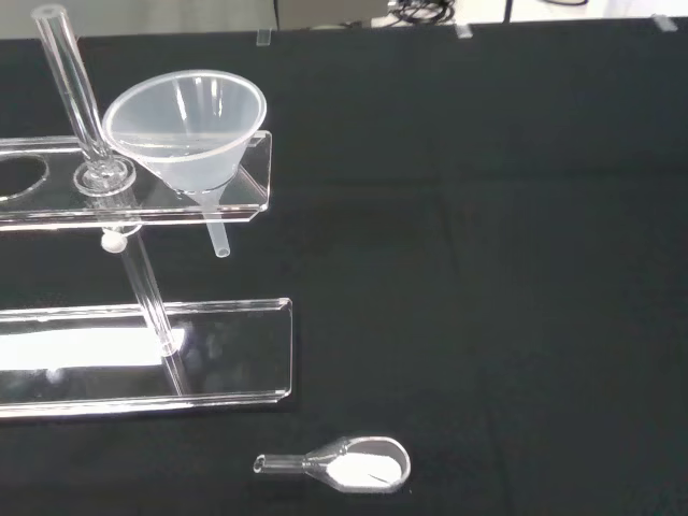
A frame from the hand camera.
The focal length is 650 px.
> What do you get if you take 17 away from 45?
45 minus 17 is 28.
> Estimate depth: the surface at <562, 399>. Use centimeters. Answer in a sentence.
The surface at <562, 399> lies at roughly 49.7 cm from the camera.
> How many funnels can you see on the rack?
I can see one funnel on the rack.
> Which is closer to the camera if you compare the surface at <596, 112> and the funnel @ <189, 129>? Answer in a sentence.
From the camera's viewpoint, the closer of the surface at <596, 112> and the funnel @ <189, 129> is the funnel @ <189, 129>.
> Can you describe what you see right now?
I see a clear rack holding a translucent funnel and a glass tube on a black cloth, with a small clear vessel of white material lying nearby.
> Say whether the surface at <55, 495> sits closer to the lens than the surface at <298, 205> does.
Yes.
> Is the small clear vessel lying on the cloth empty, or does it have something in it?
It has some white material in it.
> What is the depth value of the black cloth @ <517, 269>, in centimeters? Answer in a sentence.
Relative to the camera, the black cloth @ <517, 269> sits at a depth of 59.0 cm.
